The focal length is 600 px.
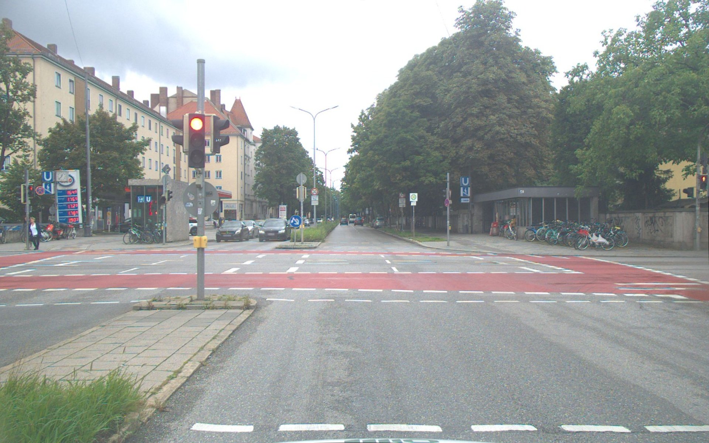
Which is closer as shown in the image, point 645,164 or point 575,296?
point 575,296

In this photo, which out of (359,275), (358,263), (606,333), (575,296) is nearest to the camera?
(606,333)

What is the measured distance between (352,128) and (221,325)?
67623mm

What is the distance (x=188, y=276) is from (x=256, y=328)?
27.4 ft

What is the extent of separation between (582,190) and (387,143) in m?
17.9

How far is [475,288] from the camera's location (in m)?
13.1

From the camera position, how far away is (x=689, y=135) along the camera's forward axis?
27789 millimetres

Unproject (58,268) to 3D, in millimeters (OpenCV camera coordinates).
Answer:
(-9705, 1553, 19158)

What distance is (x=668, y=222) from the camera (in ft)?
95.4

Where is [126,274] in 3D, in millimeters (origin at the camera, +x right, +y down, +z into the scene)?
(-6592, 1510, 16790)

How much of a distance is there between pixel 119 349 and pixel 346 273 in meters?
10.0

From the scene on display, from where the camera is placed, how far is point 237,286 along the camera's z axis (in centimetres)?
1341

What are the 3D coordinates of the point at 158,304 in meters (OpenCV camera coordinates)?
(-3.32, 1.36, 9.79)

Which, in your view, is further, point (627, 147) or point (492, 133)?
point (492, 133)

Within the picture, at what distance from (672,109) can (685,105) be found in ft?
23.5

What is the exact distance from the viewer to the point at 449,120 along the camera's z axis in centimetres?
5007

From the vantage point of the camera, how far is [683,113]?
28.7 m

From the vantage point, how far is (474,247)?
31.3 m

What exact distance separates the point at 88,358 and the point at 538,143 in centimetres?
4538

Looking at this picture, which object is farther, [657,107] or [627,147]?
[627,147]

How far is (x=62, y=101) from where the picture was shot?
202ft

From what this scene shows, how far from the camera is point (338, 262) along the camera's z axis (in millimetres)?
20303

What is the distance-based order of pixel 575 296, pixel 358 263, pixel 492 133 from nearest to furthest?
pixel 575 296, pixel 358 263, pixel 492 133
